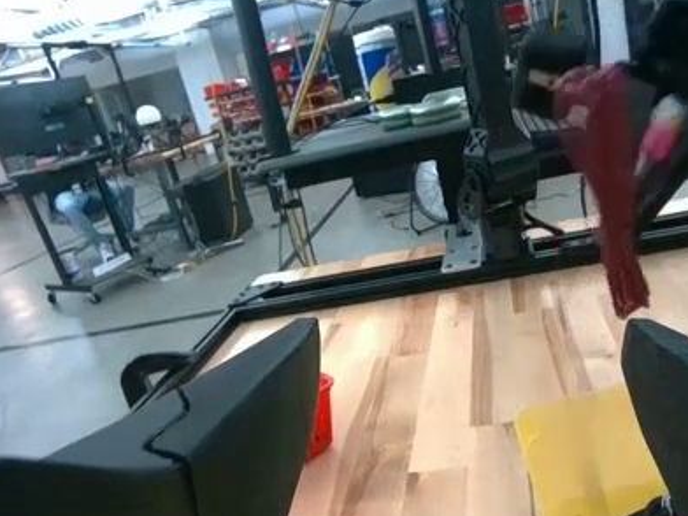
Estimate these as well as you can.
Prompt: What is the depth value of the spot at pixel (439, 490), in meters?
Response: 0.385 meters

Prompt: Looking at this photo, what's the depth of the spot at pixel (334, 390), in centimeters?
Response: 55.2 centimeters

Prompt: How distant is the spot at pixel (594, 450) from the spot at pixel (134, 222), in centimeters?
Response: 395.5 centimeters

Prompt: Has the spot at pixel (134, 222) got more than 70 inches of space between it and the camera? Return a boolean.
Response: true

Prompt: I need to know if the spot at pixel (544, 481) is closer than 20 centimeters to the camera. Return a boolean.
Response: false

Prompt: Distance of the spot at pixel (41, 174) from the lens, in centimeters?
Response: 371.2 centimeters

